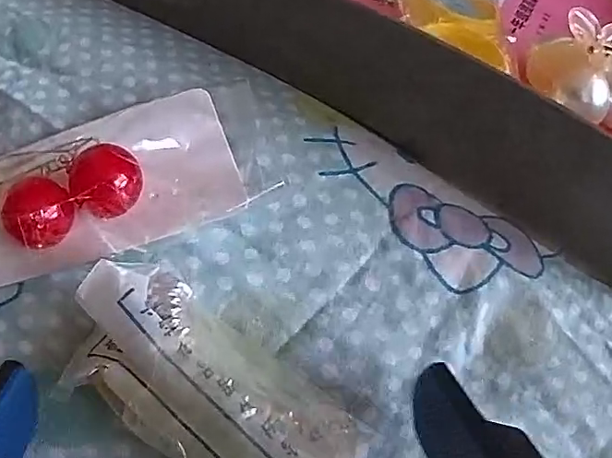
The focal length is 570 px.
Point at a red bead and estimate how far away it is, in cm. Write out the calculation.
Pixel: (103, 172)
Endpoints: (81, 204), (131, 154)
Size in pixels = √((131 - 81)² + (204 - 154)²) = 71 px
Real size ≈ 1.6 cm
Depth = focal length · real size / size in pixels = 570 · 1.6 / 71 = 12.8 cm
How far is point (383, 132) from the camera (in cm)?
15.8
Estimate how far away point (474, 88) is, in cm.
12.8
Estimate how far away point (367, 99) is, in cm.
15.3
